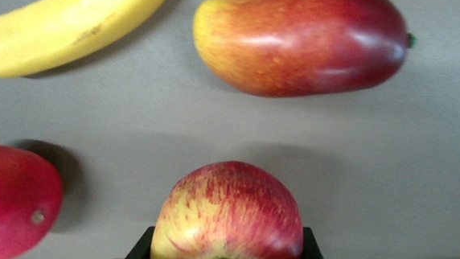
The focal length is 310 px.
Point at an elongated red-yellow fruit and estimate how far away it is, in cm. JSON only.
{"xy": [302, 36], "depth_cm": 15.5}
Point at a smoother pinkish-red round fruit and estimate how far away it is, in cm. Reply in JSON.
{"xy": [16, 202], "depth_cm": 18.7}
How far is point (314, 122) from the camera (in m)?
0.222
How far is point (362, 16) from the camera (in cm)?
15.4
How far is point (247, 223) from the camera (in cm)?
12.2
